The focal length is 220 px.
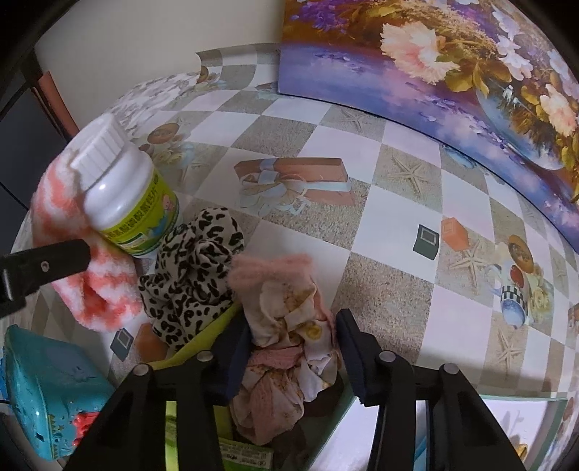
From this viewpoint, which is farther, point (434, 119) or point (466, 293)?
point (434, 119)

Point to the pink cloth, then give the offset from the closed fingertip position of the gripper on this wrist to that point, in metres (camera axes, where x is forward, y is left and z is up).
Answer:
(285, 326), offset (-0.033, 0.004, 0.005)

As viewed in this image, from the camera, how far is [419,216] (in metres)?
0.151

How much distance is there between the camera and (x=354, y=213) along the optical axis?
15.4 centimetres

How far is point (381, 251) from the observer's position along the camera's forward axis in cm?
14.2

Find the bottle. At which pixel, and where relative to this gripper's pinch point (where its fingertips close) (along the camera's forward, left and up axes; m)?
[122, 188], offset (-0.042, 0.090, 0.071)

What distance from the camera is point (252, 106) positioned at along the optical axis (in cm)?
21.6

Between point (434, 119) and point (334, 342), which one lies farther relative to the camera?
point (434, 119)

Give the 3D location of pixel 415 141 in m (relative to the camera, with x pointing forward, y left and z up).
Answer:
(0.188, -0.130, 0.121)

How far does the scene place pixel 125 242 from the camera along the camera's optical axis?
0.111m

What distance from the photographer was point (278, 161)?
17.6 cm

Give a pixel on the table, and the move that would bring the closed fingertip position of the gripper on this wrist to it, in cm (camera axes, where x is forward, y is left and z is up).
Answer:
(380, 283), offset (0.4, -5.5, 1.9)

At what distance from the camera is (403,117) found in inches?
7.47

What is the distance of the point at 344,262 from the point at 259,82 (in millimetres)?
286

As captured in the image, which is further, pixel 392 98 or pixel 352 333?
pixel 392 98

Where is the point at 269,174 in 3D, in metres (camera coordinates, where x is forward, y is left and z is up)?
(0.170, 0.019, 0.065)

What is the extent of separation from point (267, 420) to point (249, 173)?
0.172 m

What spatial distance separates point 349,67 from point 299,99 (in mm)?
73

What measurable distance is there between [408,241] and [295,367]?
114 millimetres

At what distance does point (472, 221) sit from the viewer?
0.490ft
